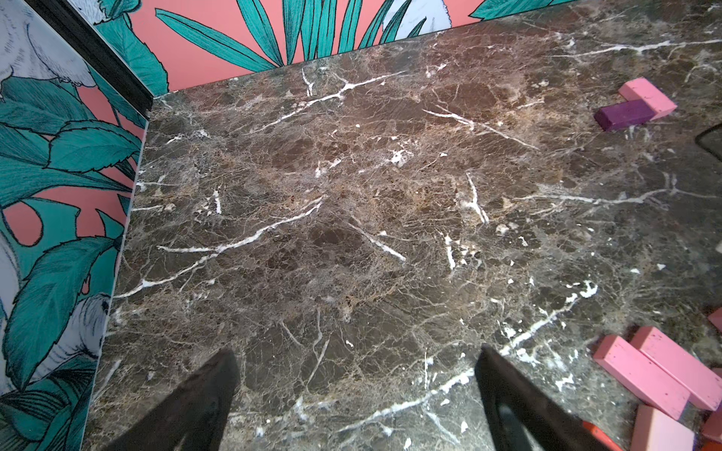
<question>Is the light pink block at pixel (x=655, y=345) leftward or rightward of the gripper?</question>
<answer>Right.</answer>
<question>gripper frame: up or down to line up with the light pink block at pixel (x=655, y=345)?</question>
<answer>Down.</answer>
